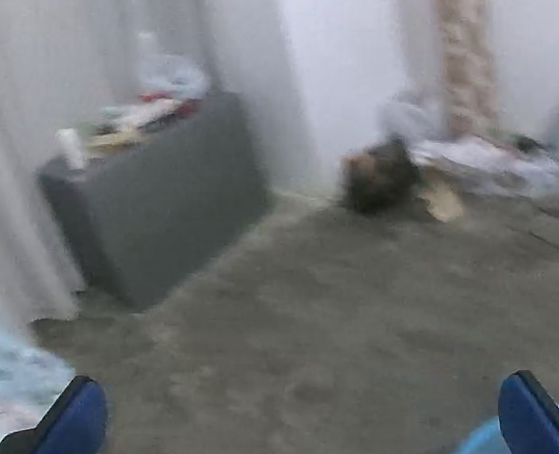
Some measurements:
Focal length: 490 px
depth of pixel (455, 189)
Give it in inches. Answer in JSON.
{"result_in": 54.4}
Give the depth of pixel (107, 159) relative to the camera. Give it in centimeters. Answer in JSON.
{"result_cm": 116.9}
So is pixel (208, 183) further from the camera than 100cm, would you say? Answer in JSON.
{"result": true}
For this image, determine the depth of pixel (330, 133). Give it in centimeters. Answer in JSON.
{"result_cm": 151.2}
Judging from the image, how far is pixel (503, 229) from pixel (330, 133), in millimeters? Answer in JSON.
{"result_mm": 605}
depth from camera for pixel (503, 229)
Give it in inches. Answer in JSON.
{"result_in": 48.1}
